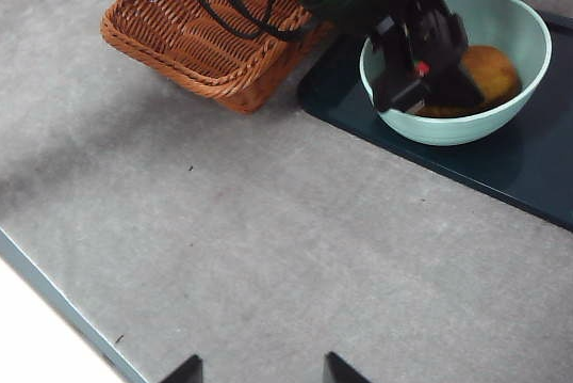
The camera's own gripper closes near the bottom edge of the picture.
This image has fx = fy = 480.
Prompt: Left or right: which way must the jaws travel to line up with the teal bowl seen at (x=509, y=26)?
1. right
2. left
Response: 1. right

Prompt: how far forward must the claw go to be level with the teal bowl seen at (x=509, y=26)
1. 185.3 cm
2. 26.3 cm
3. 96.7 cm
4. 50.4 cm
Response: 2. 26.3 cm

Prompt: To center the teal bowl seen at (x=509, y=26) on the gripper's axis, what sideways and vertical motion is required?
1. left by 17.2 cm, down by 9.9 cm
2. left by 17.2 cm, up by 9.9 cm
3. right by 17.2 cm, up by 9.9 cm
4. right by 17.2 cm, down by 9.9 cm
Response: 3. right by 17.2 cm, up by 9.9 cm

